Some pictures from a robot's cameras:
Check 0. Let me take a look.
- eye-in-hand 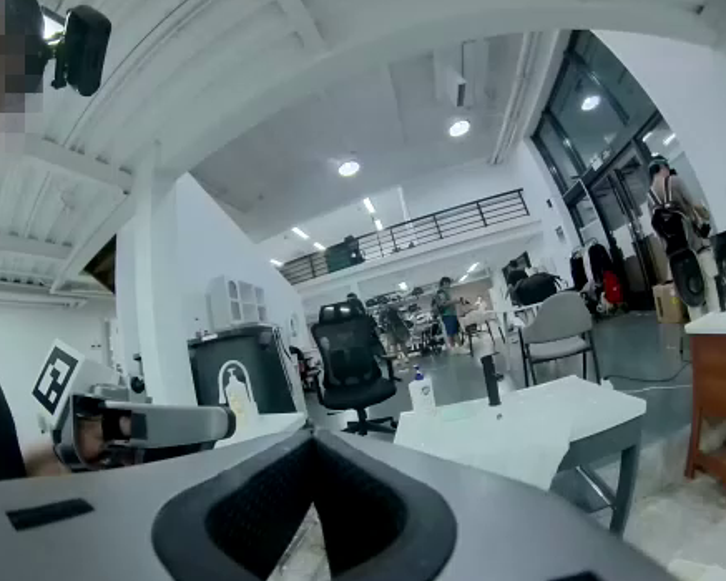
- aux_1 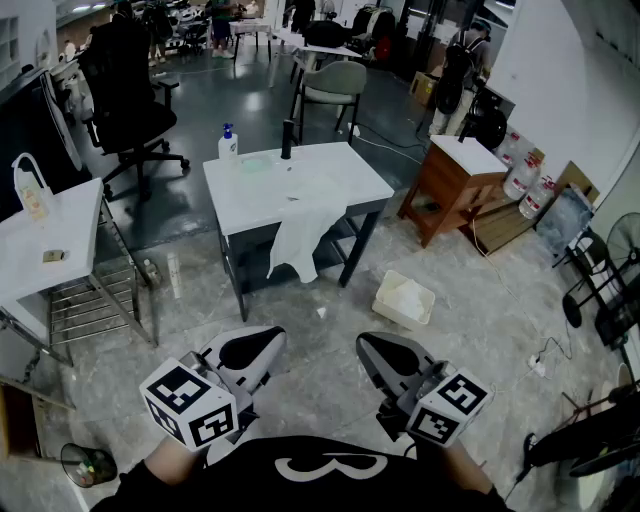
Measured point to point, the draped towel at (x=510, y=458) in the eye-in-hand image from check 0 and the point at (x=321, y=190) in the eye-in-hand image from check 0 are 7.41 m apart.
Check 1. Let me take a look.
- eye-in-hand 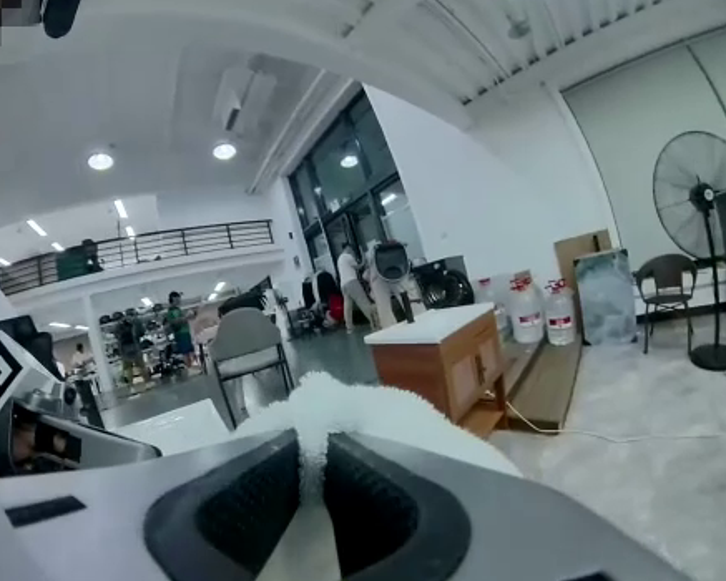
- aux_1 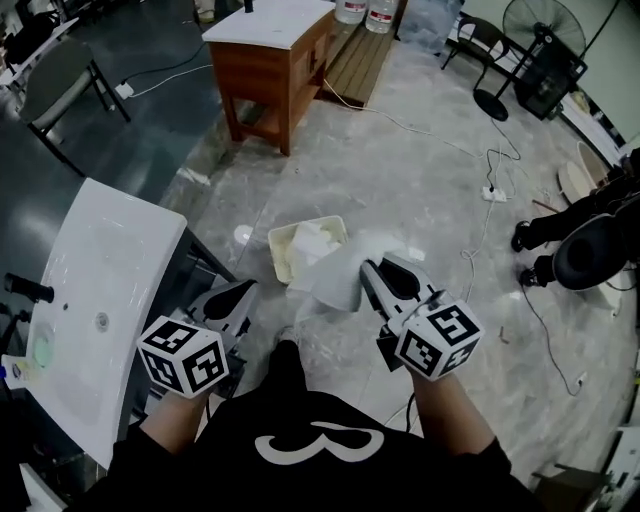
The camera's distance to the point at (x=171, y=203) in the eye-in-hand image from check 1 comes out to 5.41 m.
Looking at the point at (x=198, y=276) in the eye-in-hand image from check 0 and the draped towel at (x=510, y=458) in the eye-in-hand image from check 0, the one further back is the point at (x=198, y=276) in the eye-in-hand image from check 0.
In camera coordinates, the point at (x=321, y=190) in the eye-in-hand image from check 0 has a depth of 6.96 m.
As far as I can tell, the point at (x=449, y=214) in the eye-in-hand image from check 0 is 7.00 m from the camera.
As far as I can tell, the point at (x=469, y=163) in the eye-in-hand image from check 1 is 3.11 m from the camera.
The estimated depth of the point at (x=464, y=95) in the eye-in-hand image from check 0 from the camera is 4.33 m.
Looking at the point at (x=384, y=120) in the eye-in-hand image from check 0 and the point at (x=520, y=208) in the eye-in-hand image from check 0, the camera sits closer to the point at (x=384, y=120) in the eye-in-hand image from check 0.
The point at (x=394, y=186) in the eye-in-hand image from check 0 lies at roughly 7.36 m from the camera.
